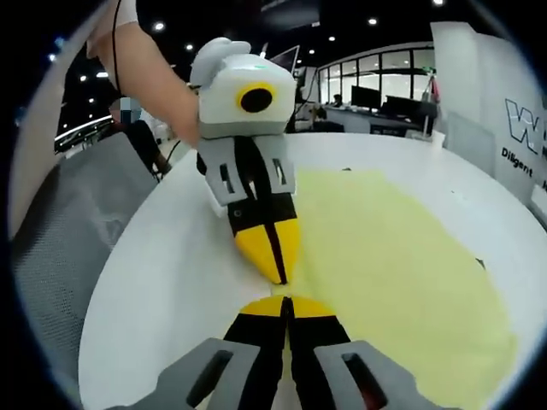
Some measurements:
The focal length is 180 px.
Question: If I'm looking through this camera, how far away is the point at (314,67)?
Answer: The point at (314,67) sits 454.7 centimeters from the camera.

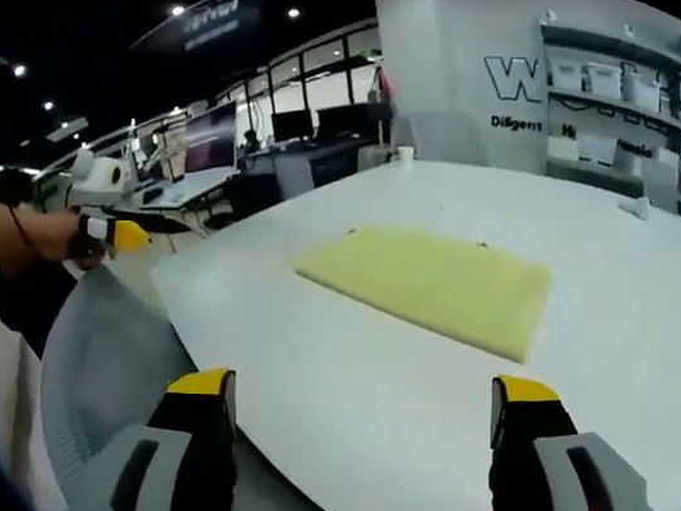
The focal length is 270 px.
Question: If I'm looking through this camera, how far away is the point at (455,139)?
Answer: The point at (455,139) sits 125.5 centimeters from the camera.

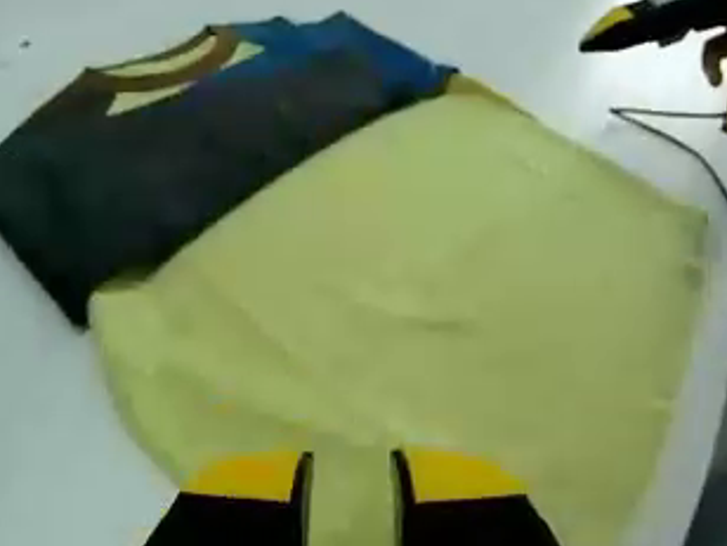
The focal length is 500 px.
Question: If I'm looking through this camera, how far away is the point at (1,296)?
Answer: The point at (1,296) sits 19.7 centimeters from the camera.

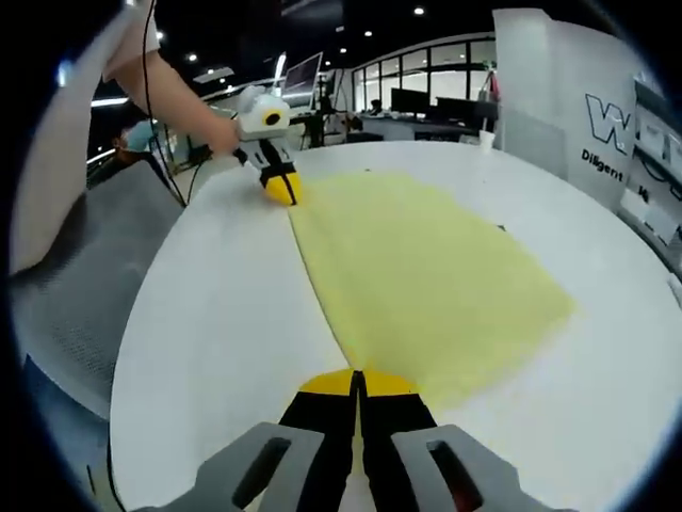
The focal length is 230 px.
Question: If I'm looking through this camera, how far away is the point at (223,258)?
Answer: The point at (223,258) sits 21.5 centimeters from the camera.

